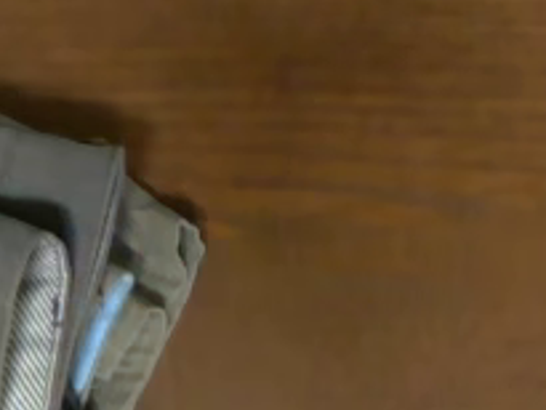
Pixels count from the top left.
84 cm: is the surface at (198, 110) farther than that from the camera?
no
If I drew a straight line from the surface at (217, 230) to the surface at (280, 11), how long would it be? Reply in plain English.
The Euclidean distance from the surface at (217, 230) to the surface at (280, 11) measures 11.0 cm.
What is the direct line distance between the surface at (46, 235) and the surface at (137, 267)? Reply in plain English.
Between the surface at (46, 235) and the surface at (137, 267), the distance is 7.5 cm.
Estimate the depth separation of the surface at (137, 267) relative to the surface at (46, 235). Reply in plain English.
Depth-wise, the surface at (137, 267) exceeds the surface at (46, 235) by 7.1 cm.
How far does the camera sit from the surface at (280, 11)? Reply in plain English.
The surface at (280, 11) lies at roughly 41.3 cm from the camera.
